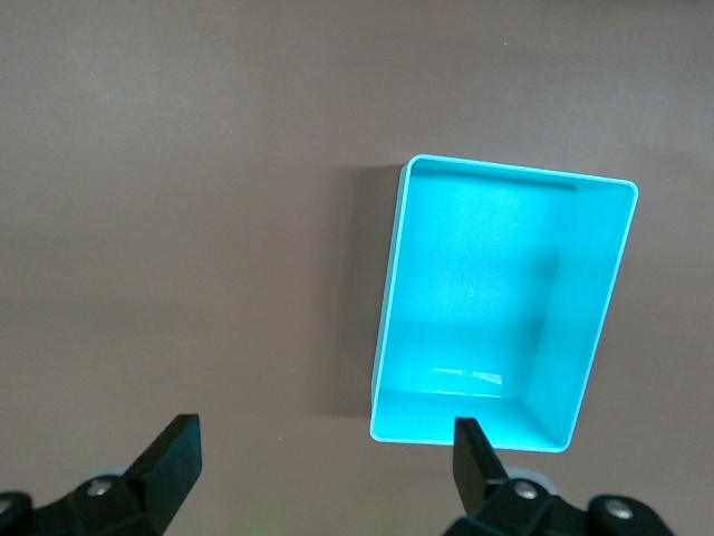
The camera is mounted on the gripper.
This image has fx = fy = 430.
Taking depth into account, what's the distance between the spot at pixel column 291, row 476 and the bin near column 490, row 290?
37.8 centimetres
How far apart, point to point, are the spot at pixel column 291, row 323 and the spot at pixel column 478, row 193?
28.2 centimetres
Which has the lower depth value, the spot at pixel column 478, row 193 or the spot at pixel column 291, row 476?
the spot at pixel column 478, row 193
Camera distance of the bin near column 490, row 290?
55.4 centimetres
